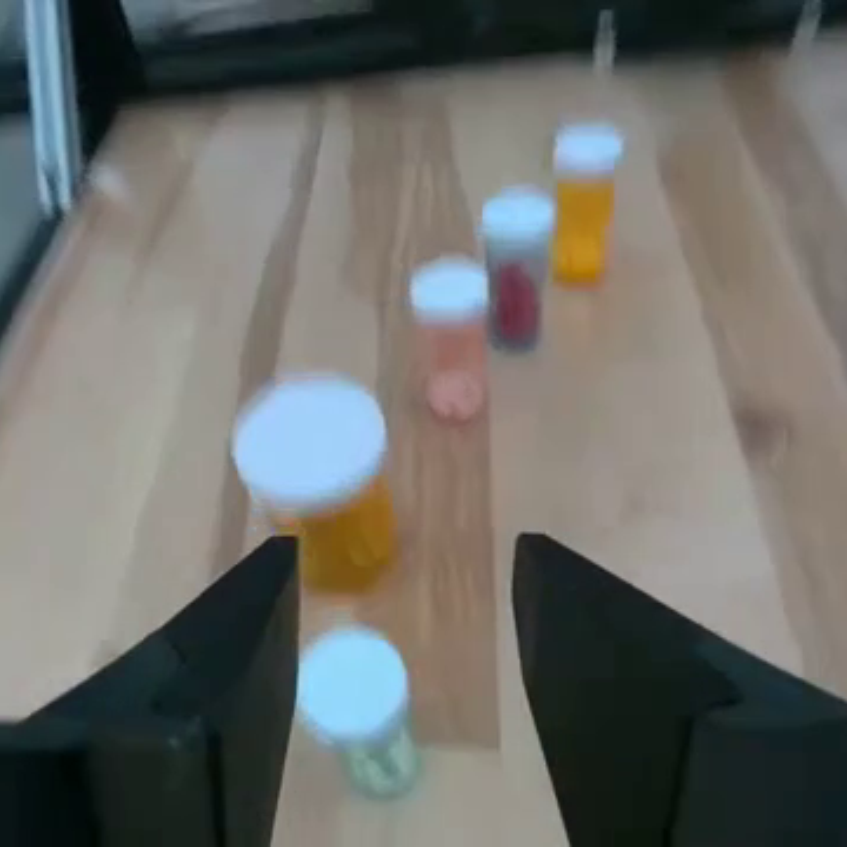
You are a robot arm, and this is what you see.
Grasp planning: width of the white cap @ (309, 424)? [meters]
0.045 metres
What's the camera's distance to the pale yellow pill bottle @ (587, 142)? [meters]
Around 0.297 metres.
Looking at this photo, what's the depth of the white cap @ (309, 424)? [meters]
Estimated at 0.225 metres.
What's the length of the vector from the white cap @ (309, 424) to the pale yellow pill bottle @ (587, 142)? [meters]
It comes to 0.171 metres.
